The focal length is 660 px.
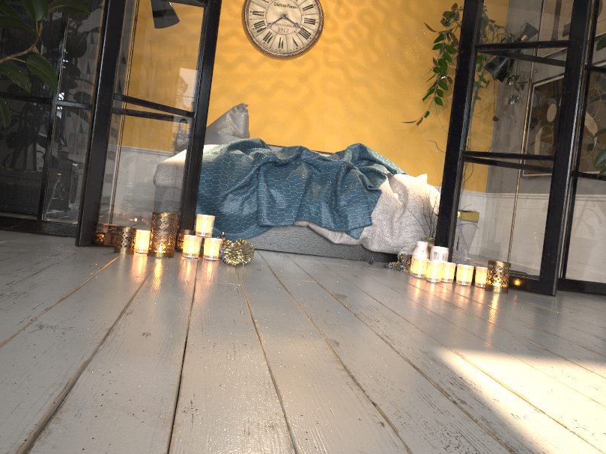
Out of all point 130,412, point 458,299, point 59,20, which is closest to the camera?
point 130,412

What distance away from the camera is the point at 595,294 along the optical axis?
360 cm

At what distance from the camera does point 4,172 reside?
3.15 m

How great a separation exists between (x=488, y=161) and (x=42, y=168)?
219 centimetres

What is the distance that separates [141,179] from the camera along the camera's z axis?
9.83 feet

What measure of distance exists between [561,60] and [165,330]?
2.49 meters

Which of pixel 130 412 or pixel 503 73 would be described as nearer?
pixel 130 412

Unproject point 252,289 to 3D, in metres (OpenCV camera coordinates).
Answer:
(-0.17, 0.21, 2.23)

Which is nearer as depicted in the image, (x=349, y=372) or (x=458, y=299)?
(x=349, y=372)

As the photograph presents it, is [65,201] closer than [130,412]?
No

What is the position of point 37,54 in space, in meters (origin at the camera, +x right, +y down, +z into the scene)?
(-1.12, -0.73, 2.78)

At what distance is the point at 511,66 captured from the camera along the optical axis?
10.7 ft

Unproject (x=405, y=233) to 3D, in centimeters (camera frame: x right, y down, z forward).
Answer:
(59, 4, 377)

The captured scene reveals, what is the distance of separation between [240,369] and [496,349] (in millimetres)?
763

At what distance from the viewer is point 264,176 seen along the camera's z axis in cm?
371

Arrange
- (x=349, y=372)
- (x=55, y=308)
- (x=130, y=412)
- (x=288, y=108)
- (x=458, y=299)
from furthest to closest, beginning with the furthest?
(x=288, y=108), (x=458, y=299), (x=55, y=308), (x=349, y=372), (x=130, y=412)

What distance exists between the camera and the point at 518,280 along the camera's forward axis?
320 cm

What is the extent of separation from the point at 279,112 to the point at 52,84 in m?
3.39

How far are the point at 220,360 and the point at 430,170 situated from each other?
517 cm

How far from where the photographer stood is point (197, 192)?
3271 mm

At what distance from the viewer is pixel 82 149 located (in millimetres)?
3195

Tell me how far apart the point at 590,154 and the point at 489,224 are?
30.4 inches

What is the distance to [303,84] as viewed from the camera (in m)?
5.97
